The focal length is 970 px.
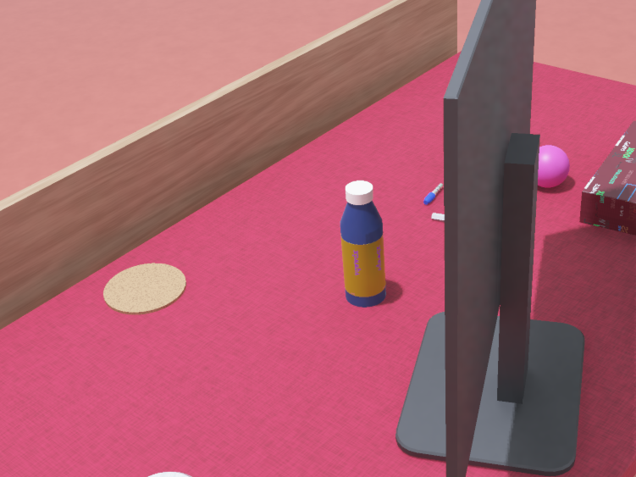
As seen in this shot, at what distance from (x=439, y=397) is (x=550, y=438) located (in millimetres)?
117

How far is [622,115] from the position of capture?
4.828 ft

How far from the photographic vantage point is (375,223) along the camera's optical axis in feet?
3.516

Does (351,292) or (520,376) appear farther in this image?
(351,292)

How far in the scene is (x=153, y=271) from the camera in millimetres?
1212

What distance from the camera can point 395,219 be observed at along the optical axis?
4.187ft

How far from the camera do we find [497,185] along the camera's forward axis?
79.2cm

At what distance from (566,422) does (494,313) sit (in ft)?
0.504

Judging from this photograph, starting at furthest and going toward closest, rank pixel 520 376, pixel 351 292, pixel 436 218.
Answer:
pixel 436 218
pixel 351 292
pixel 520 376

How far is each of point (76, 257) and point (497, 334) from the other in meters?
0.543

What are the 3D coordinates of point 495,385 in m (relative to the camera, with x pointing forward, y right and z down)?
(0.983, 0.180, 0.149)

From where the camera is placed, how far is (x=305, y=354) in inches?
41.83

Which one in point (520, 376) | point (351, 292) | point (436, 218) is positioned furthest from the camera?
point (436, 218)

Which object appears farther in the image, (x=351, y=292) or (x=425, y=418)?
(x=351, y=292)

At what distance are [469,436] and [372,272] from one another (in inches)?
14.74

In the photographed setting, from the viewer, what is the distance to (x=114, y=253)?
1288 mm

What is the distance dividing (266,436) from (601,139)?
73.3 cm

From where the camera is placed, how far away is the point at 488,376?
0.995 metres

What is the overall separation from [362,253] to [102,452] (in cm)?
34.9

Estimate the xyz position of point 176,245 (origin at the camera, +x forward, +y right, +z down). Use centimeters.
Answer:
(126.6, -18.5, 0.9)

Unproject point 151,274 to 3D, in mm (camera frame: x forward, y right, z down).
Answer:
(1207, -207, 45)

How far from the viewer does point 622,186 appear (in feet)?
3.978
